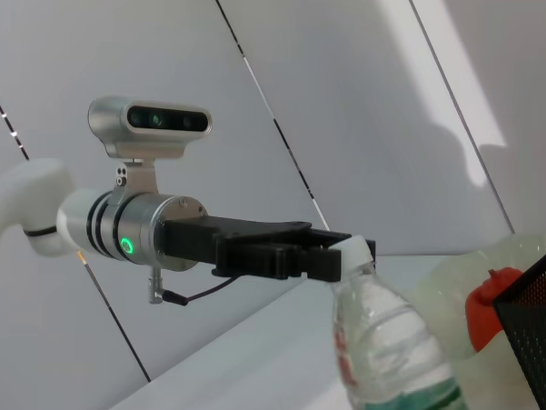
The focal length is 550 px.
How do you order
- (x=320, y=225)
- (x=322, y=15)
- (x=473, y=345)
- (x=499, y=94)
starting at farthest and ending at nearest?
(x=320, y=225)
(x=322, y=15)
(x=499, y=94)
(x=473, y=345)

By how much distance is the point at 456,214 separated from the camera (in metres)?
0.74

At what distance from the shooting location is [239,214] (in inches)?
38.81

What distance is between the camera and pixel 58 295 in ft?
2.87

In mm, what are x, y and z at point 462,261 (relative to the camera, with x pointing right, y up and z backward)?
(203, -60, -589)

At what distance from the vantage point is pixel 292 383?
630 millimetres

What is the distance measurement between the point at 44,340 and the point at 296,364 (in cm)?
42.6

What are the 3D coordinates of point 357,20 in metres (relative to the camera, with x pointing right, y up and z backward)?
(0.111, 0.242, -0.724)

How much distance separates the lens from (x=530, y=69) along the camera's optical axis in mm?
554

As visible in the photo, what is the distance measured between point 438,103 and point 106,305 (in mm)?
599

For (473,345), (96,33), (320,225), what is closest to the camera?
(473,345)

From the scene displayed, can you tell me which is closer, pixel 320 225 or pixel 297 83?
pixel 297 83

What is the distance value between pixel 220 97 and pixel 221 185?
0.512 feet

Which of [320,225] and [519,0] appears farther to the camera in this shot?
[320,225]

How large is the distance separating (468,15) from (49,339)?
0.74 metres

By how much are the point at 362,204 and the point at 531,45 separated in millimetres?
415

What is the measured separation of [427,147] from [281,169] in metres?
0.35

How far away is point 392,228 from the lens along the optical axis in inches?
34.38

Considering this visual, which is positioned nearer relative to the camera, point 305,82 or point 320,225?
point 305,82

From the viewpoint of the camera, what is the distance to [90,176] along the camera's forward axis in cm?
89.3

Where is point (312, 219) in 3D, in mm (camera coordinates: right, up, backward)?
(76, -28, -1037)

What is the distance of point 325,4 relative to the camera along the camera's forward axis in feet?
2.49

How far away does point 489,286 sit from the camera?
19.16 inches
